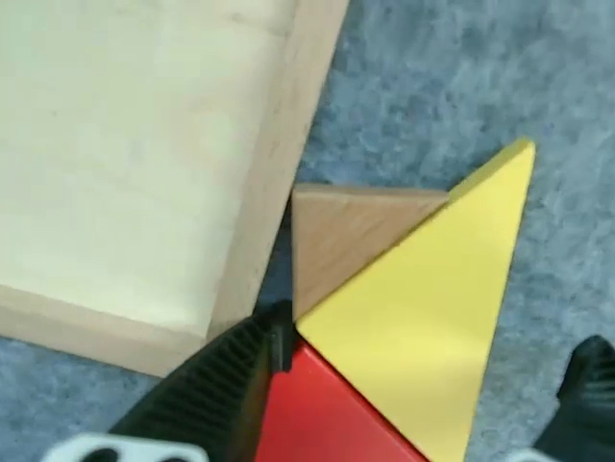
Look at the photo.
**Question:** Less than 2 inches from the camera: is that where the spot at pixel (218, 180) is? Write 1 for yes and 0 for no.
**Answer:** 0

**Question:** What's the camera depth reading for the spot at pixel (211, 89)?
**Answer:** Approximately 3.8 inches.

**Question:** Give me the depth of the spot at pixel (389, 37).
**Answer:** I'd say 3.7 inches.

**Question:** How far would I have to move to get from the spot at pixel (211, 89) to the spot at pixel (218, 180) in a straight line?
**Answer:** The distance is about 0.8 inches.

